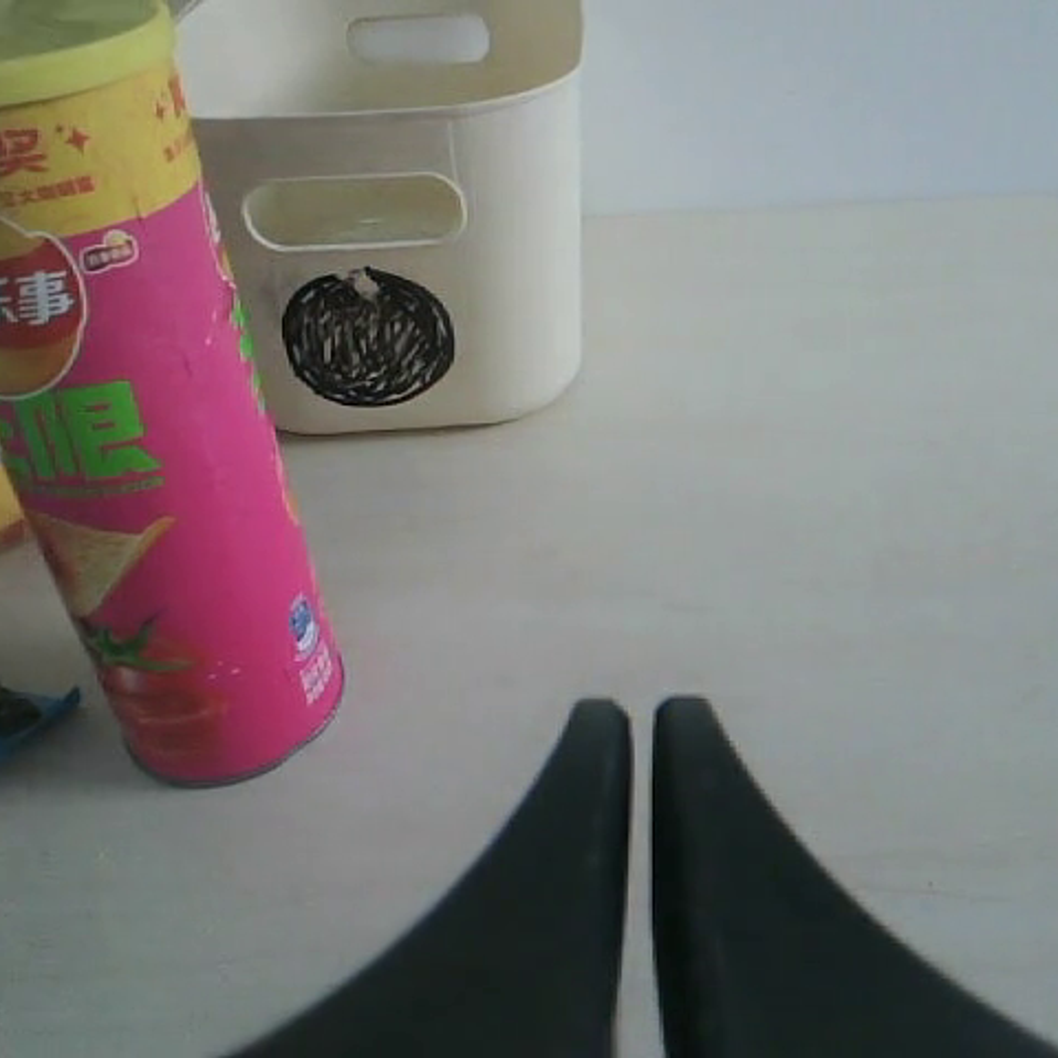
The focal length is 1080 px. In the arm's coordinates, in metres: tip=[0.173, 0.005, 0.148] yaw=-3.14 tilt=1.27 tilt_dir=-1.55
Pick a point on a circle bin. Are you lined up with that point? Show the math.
Circle bin: at (391, 153)
Going straight down, the gripper lands: below the picture
Offset right in the picture ≈ -0.094 m
Offset up in the picture ≈ 0.299 m
Picture right, in the arm's axes = (cos(yaw), sin(yaw)) = (cos(-3.14), sin(-3.14)) = (-1.000, -0.002)
Picture up, in the arm's axes = (-sin(yaw), cos(yaw)) = (0.002, -1.000)
Move = offset right × picture right + offset up × picture up = -0.094 × (-1.000, -0.002) + 0.299 × (0.002, -1.000) = (0.095, -0.299) m
New position = tip + move = (0.173, 0.005) + (0.095, -0.299) = (0.268, -0.294) m
Length of the move = √(0.095² + (-0.299)²) = 0.314 m
Lined up (within 0.02 m)? 0.314 ≥ 0.02, so no
